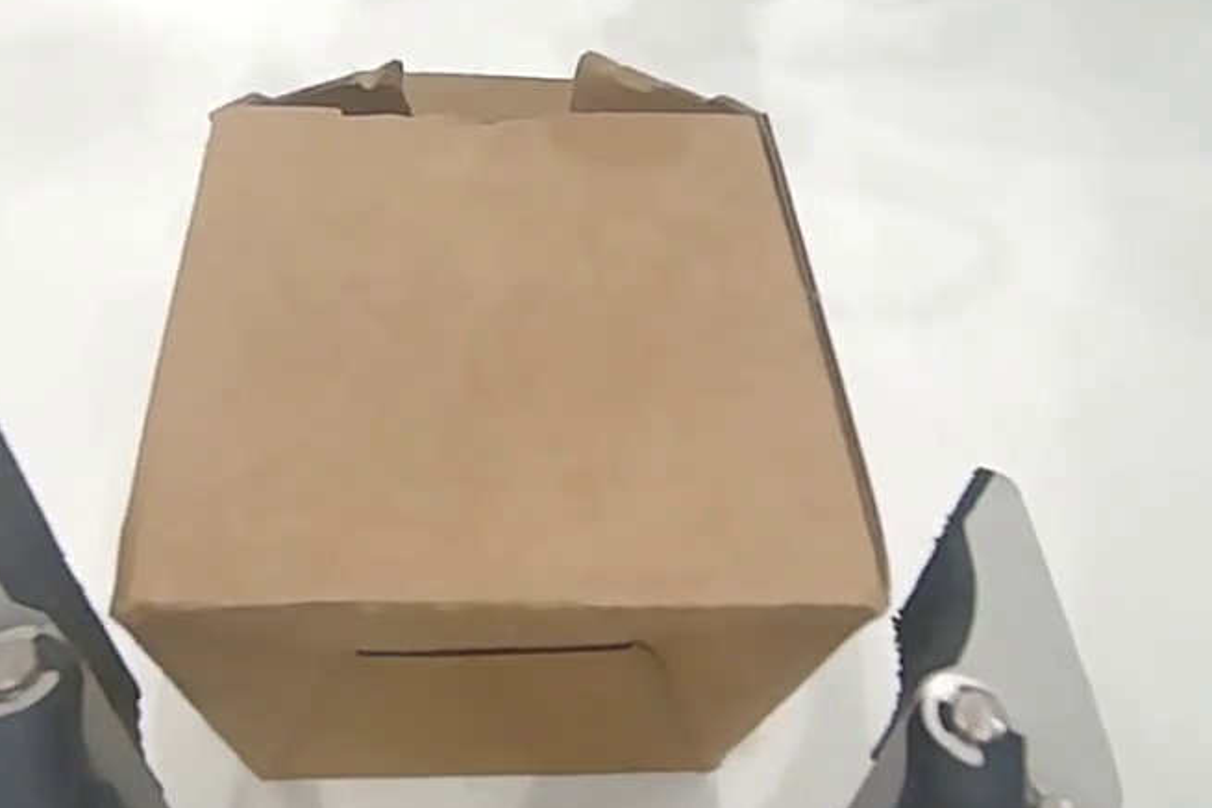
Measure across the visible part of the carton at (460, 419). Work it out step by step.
True span ≈ 7.8 cm
Endpoints: (145, 424), (850, 413)
Span in pixels = √((850 - 145)² + (424 - 413)²) = 705 px
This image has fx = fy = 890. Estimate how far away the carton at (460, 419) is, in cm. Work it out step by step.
Depth = focal length · true span / span in pixels = 890 · 7.8 / 705 = 9.8 cm
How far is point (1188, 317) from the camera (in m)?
0.23
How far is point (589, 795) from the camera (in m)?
0.15
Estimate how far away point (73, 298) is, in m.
0.22
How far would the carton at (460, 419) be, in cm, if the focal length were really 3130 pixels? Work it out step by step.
Depth = focal length · true span / span in pixels = 3130 · 7.8 / 705 = 34.6 cm
